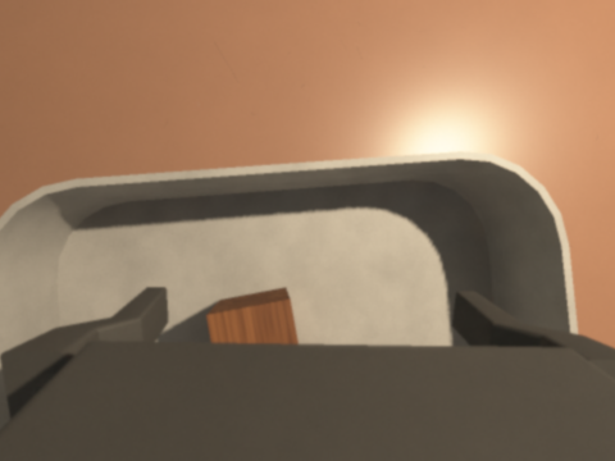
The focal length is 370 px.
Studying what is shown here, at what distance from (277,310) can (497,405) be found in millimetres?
132

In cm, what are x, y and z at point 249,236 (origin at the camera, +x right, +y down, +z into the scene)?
(-3.7, 0.4, 23.5)

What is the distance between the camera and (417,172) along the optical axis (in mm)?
216

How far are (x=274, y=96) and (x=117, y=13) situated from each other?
11.5 centimetres

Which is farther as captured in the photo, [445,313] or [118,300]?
[445,313]

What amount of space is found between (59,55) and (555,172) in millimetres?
334

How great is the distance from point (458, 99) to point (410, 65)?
0.039 metres

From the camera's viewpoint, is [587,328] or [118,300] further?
[587,328]

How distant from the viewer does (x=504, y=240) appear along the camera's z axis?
23.3 cm

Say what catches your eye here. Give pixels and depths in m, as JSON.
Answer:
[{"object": "bin", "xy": [276, 240], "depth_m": 0.237}, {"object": "block", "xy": [254, 319], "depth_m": 0.184}]

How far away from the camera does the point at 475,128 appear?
256mm

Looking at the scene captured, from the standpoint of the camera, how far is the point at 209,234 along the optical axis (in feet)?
0.762

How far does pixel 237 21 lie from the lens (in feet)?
0.793

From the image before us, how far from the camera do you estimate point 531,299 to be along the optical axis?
0.214 metres

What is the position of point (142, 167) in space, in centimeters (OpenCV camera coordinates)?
(-10.5, -4.1, 23.2)

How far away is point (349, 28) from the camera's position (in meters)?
0.249

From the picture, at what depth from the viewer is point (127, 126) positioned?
23.2cm
